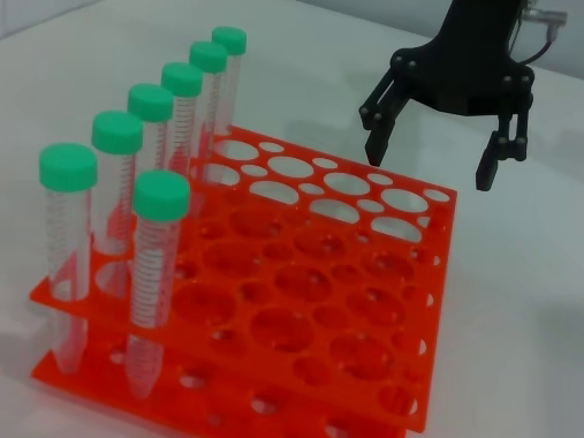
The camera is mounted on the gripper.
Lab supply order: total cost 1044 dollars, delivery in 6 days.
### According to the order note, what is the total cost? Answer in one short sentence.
The total cost is 1044 dollars.

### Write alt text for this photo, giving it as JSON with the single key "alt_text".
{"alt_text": "A black robotic gripper above a red rack holding clear tubes with green caps on a pale surface."}

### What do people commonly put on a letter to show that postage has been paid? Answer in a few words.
A postage stamp.

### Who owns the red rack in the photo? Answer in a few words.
Can't tell from the photo.

### Find the distance between the rack at (214, 417) and the camera. Answer in metres.
Around 0.308 meters

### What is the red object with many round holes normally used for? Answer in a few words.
Holding tubes upright.

